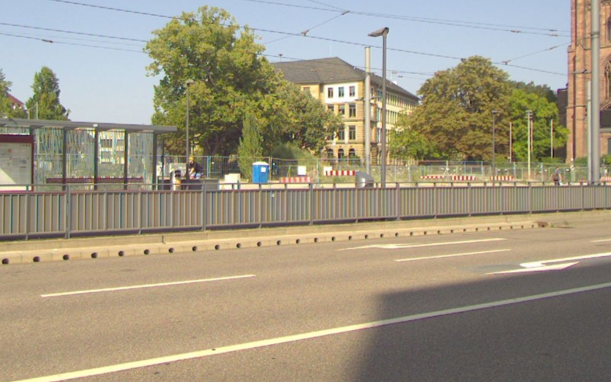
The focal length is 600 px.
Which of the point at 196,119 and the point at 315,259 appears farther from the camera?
the point at 196,119

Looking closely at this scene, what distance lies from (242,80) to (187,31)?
969 cm

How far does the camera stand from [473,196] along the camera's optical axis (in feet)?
58.8

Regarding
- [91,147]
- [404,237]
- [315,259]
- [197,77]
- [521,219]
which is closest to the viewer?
[315,259]

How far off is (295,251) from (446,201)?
736 cm

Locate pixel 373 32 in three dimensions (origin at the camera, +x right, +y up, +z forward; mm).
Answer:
(1726, 3961, 15844)

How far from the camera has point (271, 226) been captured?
521 inches

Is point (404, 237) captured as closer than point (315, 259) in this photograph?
No

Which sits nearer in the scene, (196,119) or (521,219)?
(521,219)

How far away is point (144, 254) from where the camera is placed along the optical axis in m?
10.2

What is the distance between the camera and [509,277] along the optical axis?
8.56 metres

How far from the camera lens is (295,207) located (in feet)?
45.2

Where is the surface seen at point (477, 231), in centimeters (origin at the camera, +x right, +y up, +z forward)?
(402, -91, 1537)

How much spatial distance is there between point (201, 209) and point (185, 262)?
2.84 m

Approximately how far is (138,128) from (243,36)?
171 feet

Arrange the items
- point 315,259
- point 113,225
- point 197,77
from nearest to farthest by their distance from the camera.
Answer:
point 315,259
point 113,225
point 197,77

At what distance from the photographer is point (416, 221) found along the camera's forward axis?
1611 centimetres

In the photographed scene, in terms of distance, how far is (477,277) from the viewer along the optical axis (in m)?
8.49

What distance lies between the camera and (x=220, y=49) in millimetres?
69335

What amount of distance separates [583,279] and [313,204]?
6.59 metres

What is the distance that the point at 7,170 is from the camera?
1916 centimetres

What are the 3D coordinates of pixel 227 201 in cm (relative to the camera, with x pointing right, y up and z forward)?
(-165, -21, 1253)

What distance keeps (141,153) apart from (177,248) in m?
12.5
